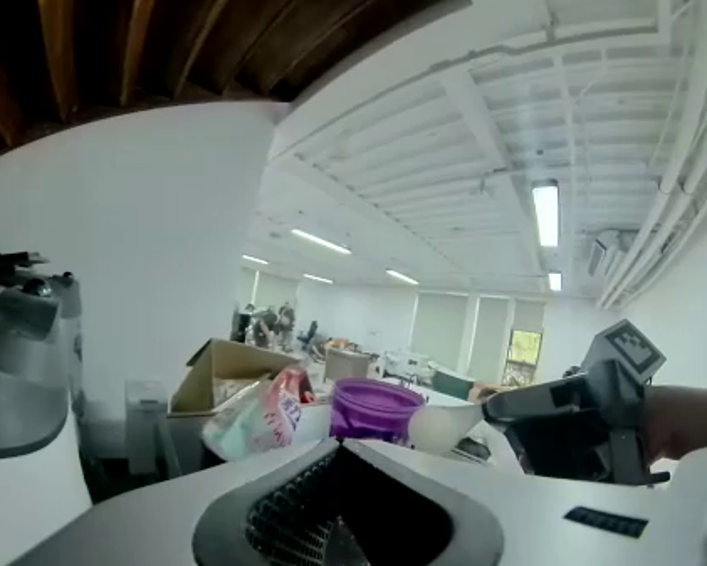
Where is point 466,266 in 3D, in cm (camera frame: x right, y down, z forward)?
(225.2, -36.5, 493.8)

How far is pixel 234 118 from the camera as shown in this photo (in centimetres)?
135.8

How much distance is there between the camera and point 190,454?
325 mm

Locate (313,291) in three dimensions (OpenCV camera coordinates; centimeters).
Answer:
(-92.0, 18.6, 575.7)

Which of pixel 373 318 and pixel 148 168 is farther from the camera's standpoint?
pixel 373 318

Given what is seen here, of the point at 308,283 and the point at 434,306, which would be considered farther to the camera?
the point at 308,283

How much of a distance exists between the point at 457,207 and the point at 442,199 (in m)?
0.247

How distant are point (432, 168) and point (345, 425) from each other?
2.462 meters

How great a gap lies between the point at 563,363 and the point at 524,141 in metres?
4.047

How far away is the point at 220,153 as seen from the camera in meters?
1.336

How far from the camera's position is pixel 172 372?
3.921 ft

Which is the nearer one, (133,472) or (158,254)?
(133,472)

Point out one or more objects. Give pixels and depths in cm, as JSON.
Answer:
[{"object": "scoop", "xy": [444, 424], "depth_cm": 20.8}]

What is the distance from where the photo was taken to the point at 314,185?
260.9 centimetres

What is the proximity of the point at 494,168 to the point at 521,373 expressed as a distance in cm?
412.2

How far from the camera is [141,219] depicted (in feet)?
3.423

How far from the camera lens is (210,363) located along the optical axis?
826mm

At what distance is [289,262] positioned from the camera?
5252mm
